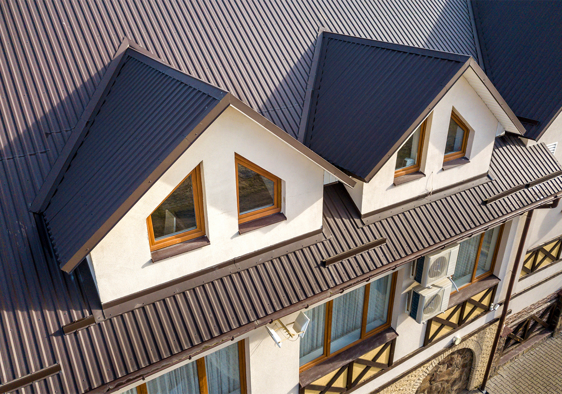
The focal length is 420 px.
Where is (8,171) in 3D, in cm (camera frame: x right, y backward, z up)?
(-394, -611, 37)

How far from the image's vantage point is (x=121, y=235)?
551 centimetres

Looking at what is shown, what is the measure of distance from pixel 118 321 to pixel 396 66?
635 cm

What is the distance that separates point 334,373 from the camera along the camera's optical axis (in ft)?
29.0

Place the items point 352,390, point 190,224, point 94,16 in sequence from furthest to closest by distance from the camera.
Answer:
point 352,390 → point 94,16 → point 190,224

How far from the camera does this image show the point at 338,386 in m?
9.00

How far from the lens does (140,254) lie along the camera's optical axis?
5746 millimetres

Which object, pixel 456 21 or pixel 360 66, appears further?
pixel 456 21

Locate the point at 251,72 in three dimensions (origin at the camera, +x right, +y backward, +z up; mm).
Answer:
(-575, -8281, 2439)

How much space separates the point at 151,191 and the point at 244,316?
2.33 m

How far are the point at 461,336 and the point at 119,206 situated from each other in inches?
397

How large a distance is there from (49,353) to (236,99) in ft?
12.9

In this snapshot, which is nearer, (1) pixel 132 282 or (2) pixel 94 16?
(1) pixel 132 282

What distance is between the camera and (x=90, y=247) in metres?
5.04

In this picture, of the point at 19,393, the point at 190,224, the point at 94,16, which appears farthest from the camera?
the point at 94,16

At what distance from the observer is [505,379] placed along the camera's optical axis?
45.5 ft

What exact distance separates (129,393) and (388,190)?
562 cm

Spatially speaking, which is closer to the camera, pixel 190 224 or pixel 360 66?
pixel 190 224

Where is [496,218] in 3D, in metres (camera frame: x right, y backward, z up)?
(4.64, -9.11, -0.47)

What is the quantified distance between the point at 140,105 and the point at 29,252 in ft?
8.33

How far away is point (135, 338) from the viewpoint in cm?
571

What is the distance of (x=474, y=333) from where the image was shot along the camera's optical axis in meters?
11.8

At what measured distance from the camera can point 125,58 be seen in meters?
7.32
